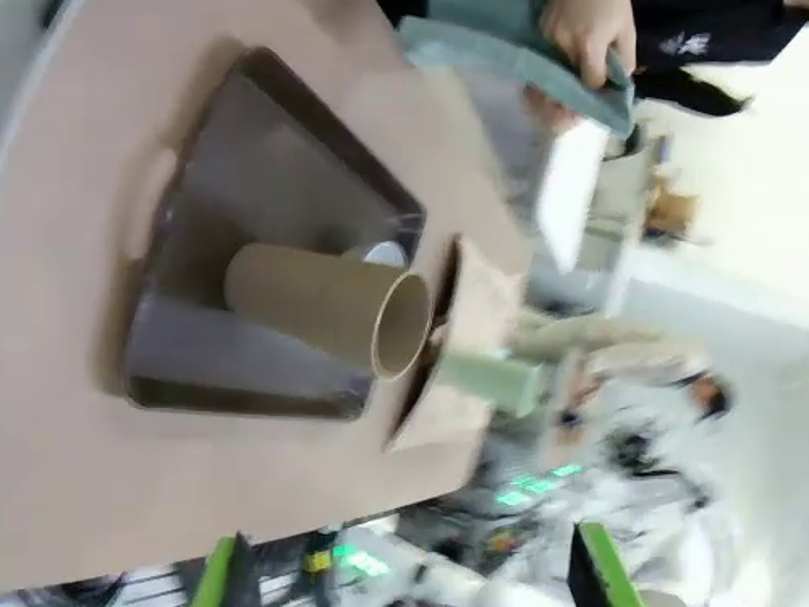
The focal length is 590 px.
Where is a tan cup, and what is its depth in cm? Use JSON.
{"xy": [364, 313], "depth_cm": 39.8}
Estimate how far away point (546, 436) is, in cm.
277.1
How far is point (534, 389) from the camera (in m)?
0.951
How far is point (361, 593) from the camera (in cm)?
117.6
